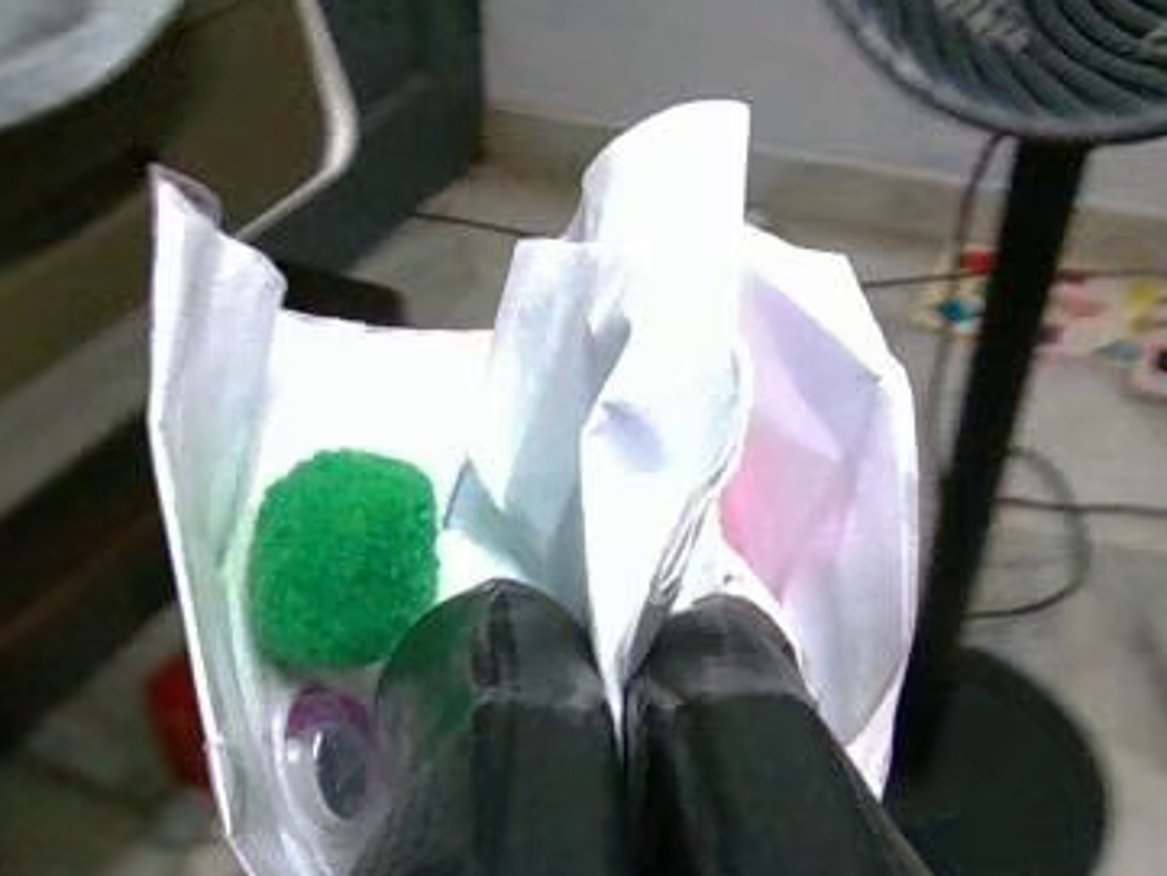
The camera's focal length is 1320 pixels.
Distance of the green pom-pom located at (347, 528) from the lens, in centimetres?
12

